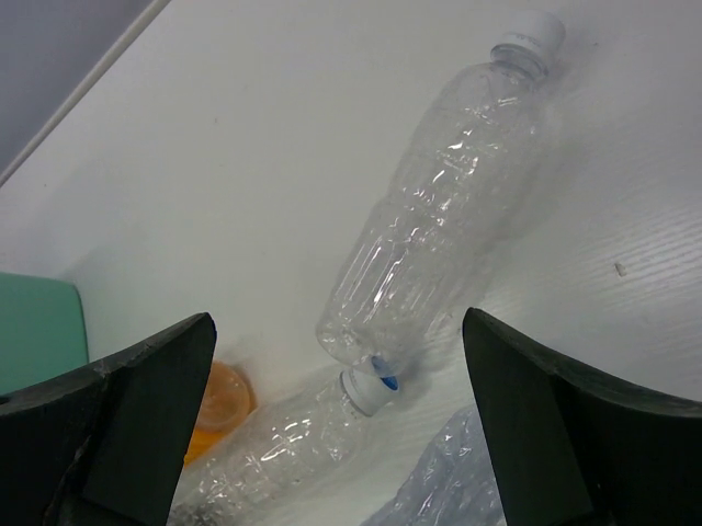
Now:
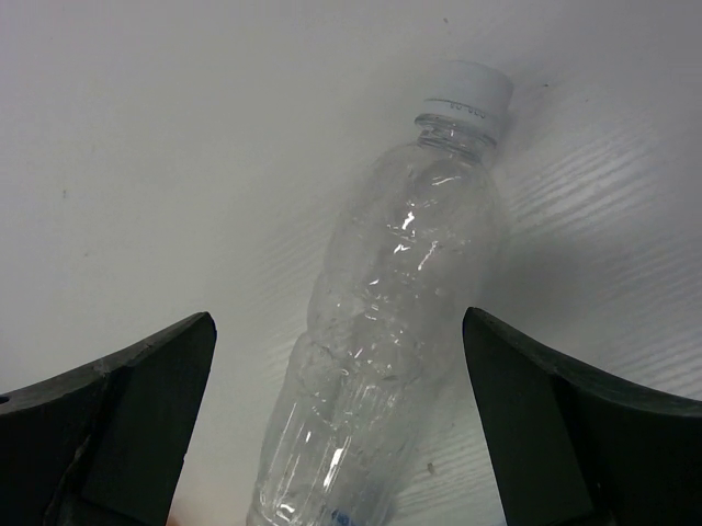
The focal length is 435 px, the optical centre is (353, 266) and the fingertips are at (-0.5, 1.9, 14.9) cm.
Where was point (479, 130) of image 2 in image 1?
[536, 56]
